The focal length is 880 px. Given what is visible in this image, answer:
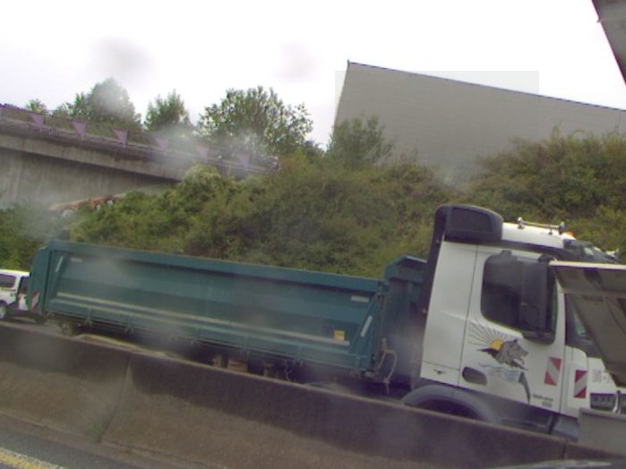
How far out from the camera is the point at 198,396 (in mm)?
7311

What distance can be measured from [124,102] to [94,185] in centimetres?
2001

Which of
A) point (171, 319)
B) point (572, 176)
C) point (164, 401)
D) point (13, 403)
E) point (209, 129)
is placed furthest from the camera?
point (209, 129)

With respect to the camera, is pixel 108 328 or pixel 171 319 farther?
pixel 108 328

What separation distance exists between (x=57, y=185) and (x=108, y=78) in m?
21.1

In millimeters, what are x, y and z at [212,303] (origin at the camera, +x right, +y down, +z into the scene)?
(-1293, 884, 11740)

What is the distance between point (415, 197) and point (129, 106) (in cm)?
3325

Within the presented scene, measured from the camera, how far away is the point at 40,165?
5065 centimetres

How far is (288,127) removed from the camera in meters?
66.9

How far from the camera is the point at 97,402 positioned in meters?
7.85

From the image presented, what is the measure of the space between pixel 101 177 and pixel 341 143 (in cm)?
2157

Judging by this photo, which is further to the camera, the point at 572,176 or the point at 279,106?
the point at 279,106

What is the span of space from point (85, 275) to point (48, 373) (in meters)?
5.07

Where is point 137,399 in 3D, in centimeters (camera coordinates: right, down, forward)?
(-150, 137, 768)

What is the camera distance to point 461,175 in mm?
44256

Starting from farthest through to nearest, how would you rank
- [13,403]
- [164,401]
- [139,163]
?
[139,163], [13,403], [164,401]

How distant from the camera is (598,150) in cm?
4055

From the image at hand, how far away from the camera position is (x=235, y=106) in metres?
66.8

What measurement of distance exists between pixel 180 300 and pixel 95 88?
60.2m

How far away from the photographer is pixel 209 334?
11642 millimetres

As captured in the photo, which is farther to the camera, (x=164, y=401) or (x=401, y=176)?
(x=401, y=176)

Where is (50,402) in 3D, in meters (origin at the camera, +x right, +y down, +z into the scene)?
(-2.37, 1.48, 8.19)

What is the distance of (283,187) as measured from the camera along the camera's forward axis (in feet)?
134
